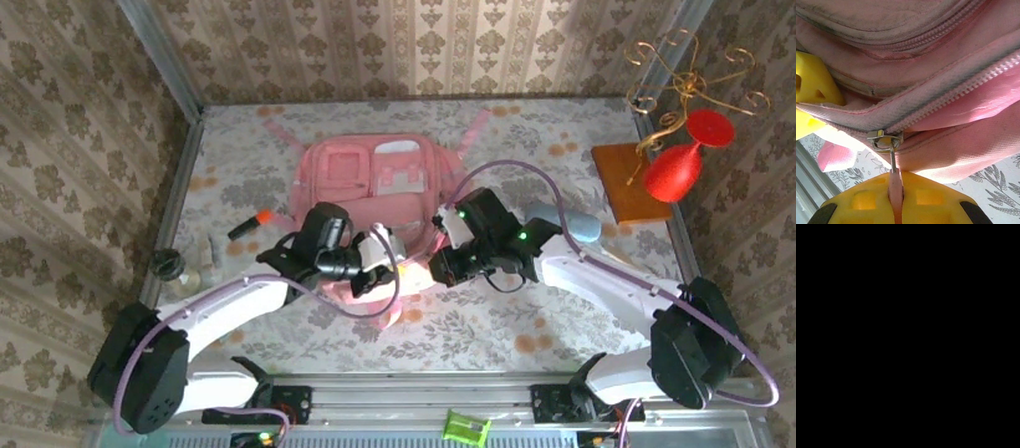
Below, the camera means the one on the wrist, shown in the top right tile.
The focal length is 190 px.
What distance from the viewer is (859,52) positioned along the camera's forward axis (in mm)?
117

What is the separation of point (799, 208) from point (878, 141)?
31.5 centimetres

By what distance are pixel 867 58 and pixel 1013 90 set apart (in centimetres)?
8.4

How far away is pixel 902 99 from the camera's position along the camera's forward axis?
3.52 inches

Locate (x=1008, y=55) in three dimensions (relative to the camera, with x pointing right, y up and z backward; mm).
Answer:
(41, 23, -77)

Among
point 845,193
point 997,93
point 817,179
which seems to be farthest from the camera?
point 817,179

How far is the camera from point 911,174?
8.7 cm

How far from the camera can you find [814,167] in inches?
11.45

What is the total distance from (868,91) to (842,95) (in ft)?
0.055

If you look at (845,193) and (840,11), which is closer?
(845,193)

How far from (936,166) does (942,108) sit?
0.037 m

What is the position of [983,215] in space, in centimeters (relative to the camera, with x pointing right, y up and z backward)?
(2.3, -3.2, -5.8)

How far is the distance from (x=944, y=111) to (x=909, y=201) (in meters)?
0.045

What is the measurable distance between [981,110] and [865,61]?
0.244ft

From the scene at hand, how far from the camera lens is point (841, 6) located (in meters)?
0.110

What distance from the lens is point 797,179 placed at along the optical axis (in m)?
0.311

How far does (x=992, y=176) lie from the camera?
18.0 cm

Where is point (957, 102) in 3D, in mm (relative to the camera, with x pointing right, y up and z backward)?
(24, 5, -90)

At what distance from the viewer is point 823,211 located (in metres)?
0.058

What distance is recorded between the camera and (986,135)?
104mm

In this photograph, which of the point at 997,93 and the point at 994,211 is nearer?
the point at 997,93

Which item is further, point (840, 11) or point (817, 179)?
point (817, 179)

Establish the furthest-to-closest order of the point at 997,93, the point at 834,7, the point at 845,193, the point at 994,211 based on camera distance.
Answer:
1. the point at 994,211
2. the point at 834,7
3. the point at 997,93
4. the point at 845,193
